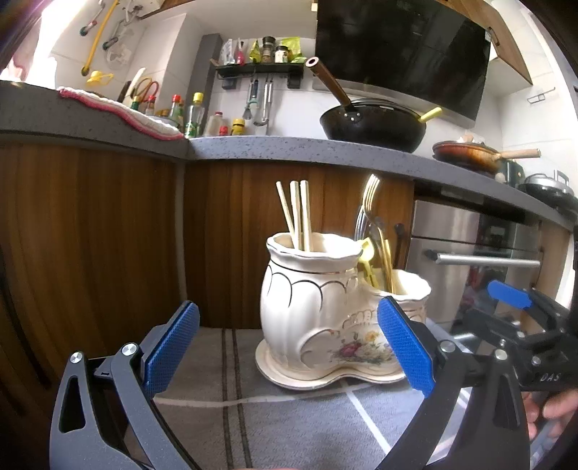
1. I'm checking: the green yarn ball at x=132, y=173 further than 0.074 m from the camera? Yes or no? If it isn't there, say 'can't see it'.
can't see it
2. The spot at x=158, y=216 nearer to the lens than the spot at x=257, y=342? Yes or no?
No.
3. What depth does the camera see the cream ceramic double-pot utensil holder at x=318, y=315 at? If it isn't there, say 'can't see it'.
0.166 m.
